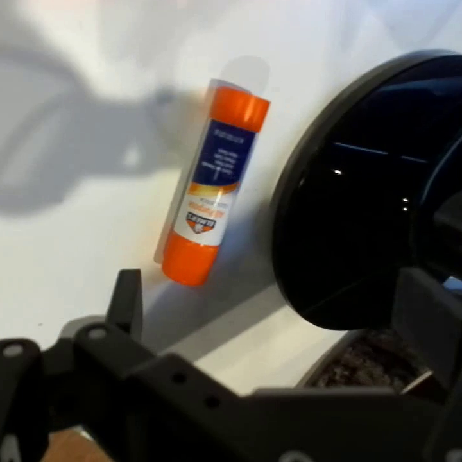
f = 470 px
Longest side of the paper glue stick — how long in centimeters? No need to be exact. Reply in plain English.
It comes to about 10 centimetres.
